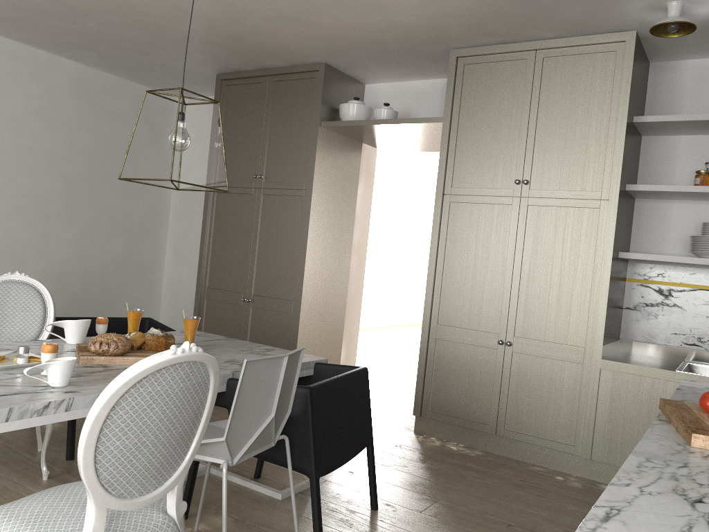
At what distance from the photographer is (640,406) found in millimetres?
3124

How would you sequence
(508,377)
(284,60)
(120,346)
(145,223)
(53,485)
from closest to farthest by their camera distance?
(120,346) < (53,485) < (508,377) < (284,60) < (145,223)

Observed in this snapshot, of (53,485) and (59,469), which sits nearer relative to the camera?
(53,485)

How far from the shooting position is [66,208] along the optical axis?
496cm

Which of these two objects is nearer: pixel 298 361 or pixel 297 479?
pixel 298 361

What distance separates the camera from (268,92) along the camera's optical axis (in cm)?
455

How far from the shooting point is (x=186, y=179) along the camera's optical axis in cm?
265

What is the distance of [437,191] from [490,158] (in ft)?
1.21

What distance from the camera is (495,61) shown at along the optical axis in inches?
143

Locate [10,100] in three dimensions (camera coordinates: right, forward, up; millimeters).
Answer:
(-2526, 4512, 1214)

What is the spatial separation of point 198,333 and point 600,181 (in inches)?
89.3

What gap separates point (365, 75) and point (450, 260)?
163cm

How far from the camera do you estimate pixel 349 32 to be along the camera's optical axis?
3652 millimetres

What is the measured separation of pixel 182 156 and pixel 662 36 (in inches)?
91.7

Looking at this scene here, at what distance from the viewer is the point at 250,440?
1.85m

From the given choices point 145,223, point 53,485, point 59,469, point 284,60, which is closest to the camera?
point 53,485

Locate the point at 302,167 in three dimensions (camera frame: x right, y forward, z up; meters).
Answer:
(-0.37, 4.37, 0.70)

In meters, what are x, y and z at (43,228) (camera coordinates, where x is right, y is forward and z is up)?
(-2.44, 4.81, 0.29)

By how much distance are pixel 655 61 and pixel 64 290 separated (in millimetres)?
4587

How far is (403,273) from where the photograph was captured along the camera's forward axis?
994 centimetres

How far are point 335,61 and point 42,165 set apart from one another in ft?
7.98

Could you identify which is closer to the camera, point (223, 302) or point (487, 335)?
point (487, 335)

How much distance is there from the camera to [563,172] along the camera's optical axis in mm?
3394
